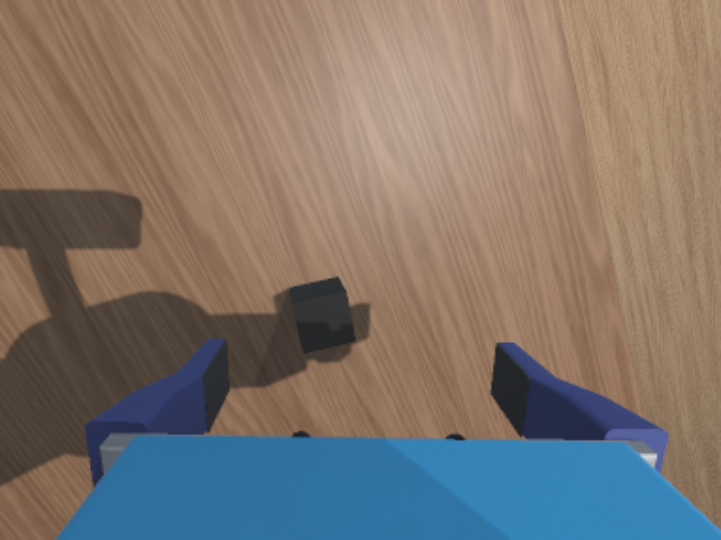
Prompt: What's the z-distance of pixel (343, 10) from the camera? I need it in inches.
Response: The range from the camera to pixel (343, 10) is 8.5 in.

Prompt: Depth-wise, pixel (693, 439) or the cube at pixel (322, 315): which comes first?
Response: The nearer to the camera, of pixel (693, 439) and the cube at pixel (322, 315), is the cube at pixel (322, 315).

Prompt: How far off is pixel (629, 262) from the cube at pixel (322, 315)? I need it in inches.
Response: Going straight from the cube at pixel (322, 315) to pixel (629, 262) covers 44.6 in.

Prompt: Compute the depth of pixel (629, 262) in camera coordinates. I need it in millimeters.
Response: Pixel (629, 262) lies at roughly 1124 mm from the camera.

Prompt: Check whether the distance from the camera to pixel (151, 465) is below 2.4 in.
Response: No.

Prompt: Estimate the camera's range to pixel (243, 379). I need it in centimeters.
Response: Relative to the camera, pixel (243, 379) sits at a depth of 25.4 cm.

